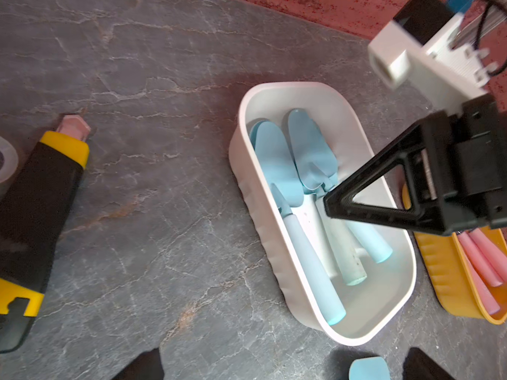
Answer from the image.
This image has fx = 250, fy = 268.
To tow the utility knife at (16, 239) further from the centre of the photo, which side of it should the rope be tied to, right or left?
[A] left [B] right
[A] left
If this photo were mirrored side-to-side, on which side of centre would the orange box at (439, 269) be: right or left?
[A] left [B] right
[A] left
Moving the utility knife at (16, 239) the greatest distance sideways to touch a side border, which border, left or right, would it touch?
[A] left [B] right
[B] right
